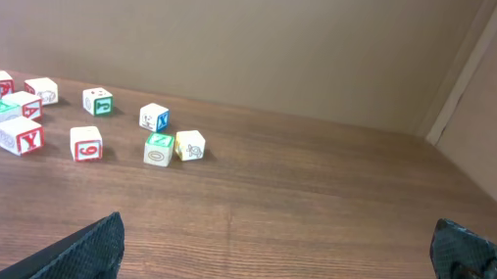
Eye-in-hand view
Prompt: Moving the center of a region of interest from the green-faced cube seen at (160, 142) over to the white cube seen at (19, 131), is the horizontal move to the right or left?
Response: left

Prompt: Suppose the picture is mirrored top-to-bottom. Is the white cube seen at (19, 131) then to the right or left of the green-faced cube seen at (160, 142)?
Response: left

